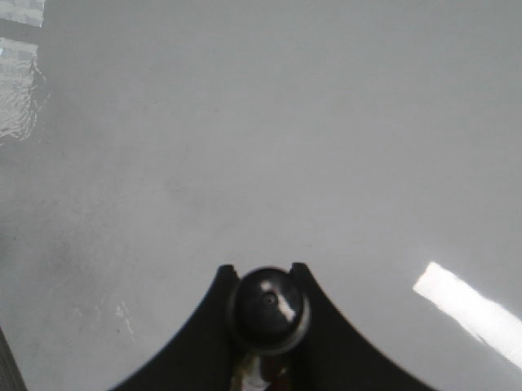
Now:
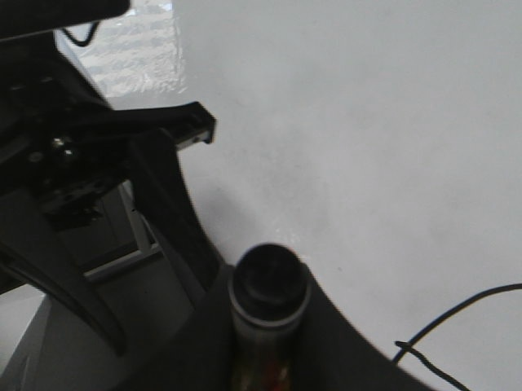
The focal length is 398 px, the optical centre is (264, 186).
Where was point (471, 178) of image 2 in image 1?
[247, 250]
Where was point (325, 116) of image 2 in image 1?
[144, 179]
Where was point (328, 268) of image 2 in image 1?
[109, 325]
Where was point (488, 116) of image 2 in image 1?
[269, 201]
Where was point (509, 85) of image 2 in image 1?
[286, 180]
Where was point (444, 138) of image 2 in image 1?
[235, 213]
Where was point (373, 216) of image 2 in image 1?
[164, 276]
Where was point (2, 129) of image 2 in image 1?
out of view
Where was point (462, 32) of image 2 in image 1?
[262, 134]
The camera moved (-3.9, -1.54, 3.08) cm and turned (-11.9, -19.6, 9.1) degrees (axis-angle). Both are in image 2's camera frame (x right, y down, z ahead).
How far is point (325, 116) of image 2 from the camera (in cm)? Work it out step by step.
In image 1: (144, 179)
Lens distortion: small
Without the rotation = (144, 179) rotated by (11.9, 19.6, -9.1) degrees = (276, 105)
Shift in x = 276 - 325 = -49 px
Pixels from centre = 276 - 264 = 12 px
Depth = (focal length * move right - pixels from centre * move ahead) / shift = (398 * (-3.9) - 12 * 3.08) / (-49) = (-1552.2 - 36.96) / (-49) = -1589.16 / (-49) = 32.4 cm
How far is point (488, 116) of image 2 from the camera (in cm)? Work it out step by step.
In image 1: (269, 201)
Lens distortion: small
Without the rotation = (269, 201) rotated by (11.9, 19.6, -9.1) degrees = (408, 103)
Shift in x = 408 - 488 = -80 px
Pixels from centre = 408 - 264 = 144 px
Depth = (focal length * move right - pixels from centre * move ahead) / shift = (398 * (-3.9) - 144 * 3.08) / (-80) = (-1552.2 - 443.52) / (-80) = -1995.72 / (-80) = 24.9 cm
